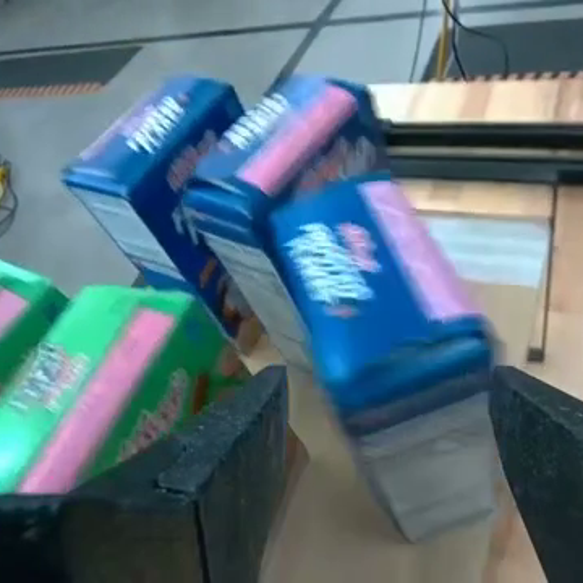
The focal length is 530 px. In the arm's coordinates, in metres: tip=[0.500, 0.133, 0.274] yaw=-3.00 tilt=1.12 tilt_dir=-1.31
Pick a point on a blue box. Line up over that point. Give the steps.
Blue box: pixel (378, 331)
Spot straight below the gripper: (451, 567)
Gap right in the picture: about -0.003 m
Gap up in the picture: about 0.017 m
Picture right, in the arm's axes = (cos(yaw), sin(yaw)) = (cos(-3.00), sin(-3.00)) = (-0.990, -0.141)
Picture up, in the arm's axes = (-sin(yaw), cos(yaw)) = (0.141, -0.990)
Move = gap right * picture right + gap up * picture up = -0.003 * (-0.990, -0.141) + 0.017 * (0.141, -0.990) = (0.005, -0.016) m
Target = tip + move = (0.500, 0.133) + (0.005, -0.016) = (0.505, 0.117) m
Distance to move = sqrt(0.005^2 + (-0.016)^2) = 0.017 m
Lined up before the move (within 0.02 m)? 0.017 < 0.02, so yes
